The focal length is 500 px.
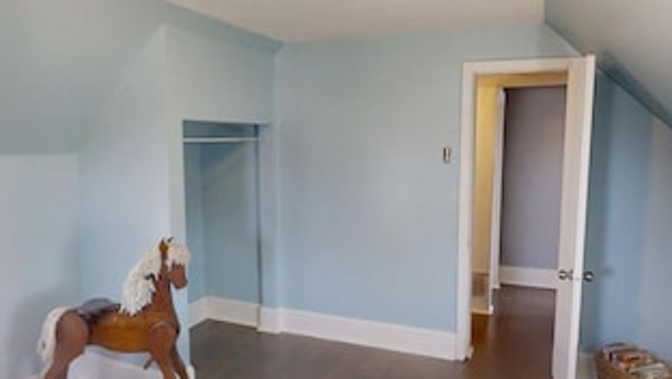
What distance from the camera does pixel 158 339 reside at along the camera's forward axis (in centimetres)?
263

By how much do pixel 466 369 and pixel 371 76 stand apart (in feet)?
7.08

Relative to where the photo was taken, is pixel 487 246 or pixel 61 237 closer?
pixel 61 237

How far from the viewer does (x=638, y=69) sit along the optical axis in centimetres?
234

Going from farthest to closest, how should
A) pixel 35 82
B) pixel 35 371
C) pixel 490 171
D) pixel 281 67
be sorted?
pixel 490 171, pixel 281 67, pixel 35 371, pixel 35 82

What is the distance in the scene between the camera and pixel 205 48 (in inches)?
124

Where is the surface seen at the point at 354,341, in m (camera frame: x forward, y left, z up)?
(3.82, -0.14, -1.16)

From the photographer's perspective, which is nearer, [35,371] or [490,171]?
[35,371]

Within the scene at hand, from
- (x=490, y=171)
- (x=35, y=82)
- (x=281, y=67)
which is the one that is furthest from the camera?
(x=490, y=171)

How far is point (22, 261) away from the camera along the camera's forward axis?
292 centimetres

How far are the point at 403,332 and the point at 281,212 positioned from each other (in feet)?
4.35

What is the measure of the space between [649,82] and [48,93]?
9.91 feet

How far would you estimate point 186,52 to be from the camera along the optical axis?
2.98m

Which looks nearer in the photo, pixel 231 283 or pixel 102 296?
pixel 102 296

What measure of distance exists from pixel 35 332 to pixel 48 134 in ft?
3.96

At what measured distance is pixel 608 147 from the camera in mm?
3183

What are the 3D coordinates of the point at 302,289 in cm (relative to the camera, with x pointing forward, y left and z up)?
(399, 27, -80)

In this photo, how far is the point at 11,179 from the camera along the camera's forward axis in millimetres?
2852

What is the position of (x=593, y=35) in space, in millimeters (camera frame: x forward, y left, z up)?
(2472, -1277, 766)

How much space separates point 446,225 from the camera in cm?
350

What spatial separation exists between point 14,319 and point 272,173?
6.39 feet

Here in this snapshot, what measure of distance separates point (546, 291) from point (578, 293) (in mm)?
2915

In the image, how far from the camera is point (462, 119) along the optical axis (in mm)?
3389
